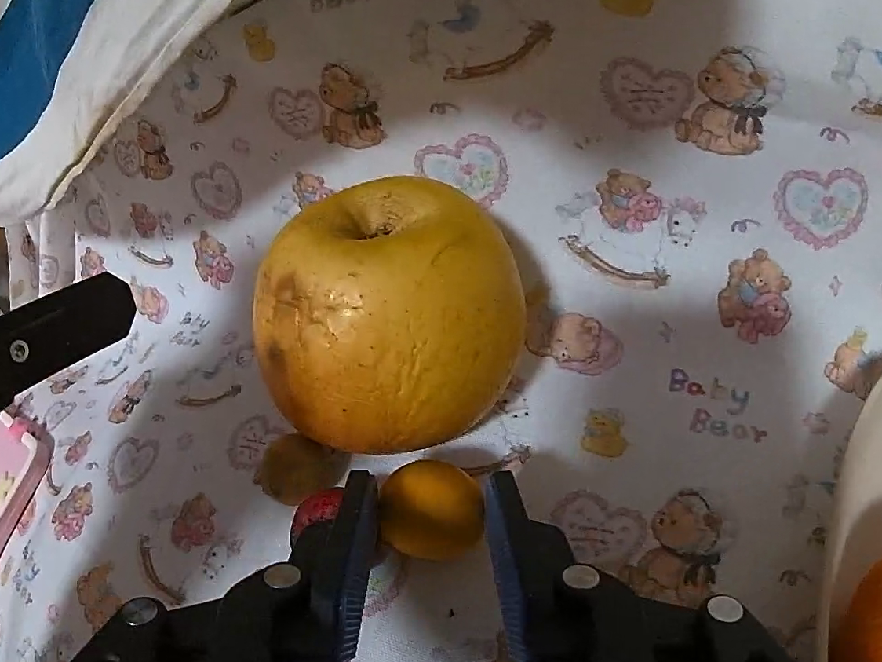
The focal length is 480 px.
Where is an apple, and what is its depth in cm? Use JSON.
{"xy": [389, 310], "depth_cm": 11.7}
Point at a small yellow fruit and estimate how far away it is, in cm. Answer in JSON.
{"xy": [428, 502], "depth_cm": 12.0}
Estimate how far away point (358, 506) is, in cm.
10.0
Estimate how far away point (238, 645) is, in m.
0.06
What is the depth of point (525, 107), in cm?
13.8
